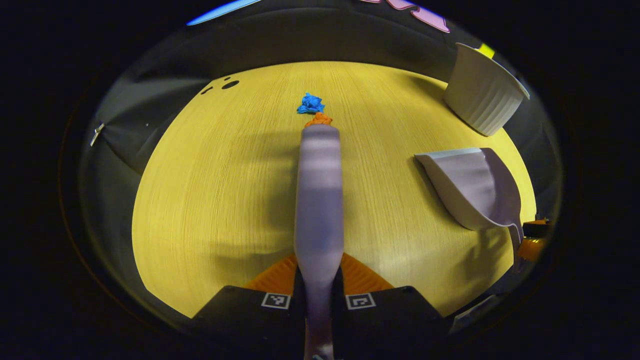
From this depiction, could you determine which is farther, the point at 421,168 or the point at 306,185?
the point at 421,168

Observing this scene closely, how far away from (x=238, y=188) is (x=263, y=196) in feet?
0.118

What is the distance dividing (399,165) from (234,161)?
21.5cm

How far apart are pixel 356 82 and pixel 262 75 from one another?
0.253 metres

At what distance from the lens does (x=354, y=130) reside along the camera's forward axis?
0.695 feet

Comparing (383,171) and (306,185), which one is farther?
(383,171)

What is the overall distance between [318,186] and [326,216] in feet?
0.087

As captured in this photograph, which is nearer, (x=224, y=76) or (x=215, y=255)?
(x=215, y=255)

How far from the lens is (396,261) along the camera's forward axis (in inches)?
5.16

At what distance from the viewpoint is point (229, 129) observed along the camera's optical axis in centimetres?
22.0

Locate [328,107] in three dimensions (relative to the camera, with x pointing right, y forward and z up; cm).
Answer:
(1.5, 23.8, 14.1)

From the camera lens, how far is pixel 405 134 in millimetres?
210

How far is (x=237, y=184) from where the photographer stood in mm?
176

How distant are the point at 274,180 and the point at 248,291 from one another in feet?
0.447

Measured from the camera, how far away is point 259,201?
0.166m

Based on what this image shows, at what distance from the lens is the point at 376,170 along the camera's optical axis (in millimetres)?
181

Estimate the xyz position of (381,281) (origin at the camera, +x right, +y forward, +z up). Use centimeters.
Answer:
(4.1, 8.1, -7.4)

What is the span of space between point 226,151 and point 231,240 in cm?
14.0

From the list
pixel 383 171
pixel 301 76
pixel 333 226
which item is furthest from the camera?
pixel 301 76

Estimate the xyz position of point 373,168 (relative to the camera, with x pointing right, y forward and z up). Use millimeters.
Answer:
(65, 183, 19)

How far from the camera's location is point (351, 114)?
0.229 m

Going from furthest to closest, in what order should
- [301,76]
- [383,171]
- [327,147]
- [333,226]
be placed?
[301,76]
[383,171]
[327,147]
[333,226]

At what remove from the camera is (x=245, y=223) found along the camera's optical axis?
15.4cm
